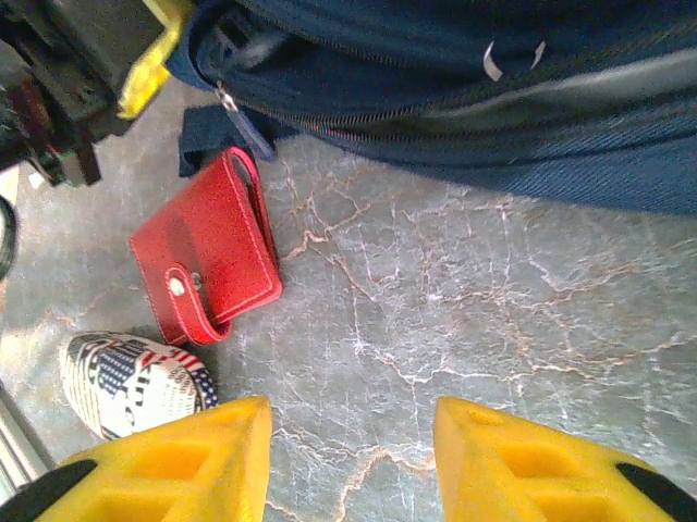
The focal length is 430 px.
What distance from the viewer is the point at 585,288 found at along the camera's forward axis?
0.404 ft

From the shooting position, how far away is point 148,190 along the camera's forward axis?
0.281 metres

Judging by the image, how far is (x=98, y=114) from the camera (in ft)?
0.568

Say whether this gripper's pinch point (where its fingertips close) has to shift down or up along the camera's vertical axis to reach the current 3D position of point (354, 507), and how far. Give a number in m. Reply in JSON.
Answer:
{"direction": "down", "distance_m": 0.066}

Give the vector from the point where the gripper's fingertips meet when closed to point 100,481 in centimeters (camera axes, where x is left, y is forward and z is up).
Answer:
(3.5, -3.5, 0.4)

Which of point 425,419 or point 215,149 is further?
point 215,149

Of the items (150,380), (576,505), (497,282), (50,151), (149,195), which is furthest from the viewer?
(149,195)

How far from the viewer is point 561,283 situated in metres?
0.127

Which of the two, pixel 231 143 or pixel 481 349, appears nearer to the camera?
pixel 481 349

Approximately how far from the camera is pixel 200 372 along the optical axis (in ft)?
0.688

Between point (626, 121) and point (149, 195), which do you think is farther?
point (149, 195)

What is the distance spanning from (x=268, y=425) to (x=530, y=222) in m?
0.097

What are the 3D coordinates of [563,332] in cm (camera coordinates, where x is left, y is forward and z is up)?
(-6.3, 12.6, -2.2)

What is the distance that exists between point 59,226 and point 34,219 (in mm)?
71

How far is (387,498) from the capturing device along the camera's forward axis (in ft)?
0.530

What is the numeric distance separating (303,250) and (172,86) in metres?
0.157

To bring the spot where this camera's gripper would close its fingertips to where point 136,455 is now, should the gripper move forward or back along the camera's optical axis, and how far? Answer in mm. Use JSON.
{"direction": "back", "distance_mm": 27}

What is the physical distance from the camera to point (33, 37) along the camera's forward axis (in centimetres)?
16.3

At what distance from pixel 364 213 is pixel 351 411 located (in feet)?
0.266

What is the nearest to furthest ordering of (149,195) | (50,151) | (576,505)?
(576,505) → (50,151) → (149,195)

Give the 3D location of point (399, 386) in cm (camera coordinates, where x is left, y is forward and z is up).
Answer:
(-1.7, 16.0, -4.9)

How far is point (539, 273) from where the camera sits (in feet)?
0.429

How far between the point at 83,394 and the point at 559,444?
26.7 centimetres

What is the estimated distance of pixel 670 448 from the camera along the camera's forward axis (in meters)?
0.110

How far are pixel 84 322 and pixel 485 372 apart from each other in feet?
1.077

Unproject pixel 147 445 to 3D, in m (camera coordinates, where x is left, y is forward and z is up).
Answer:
(0.034, 0.069, -0.031)

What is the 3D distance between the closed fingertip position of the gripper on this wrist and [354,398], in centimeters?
8.2
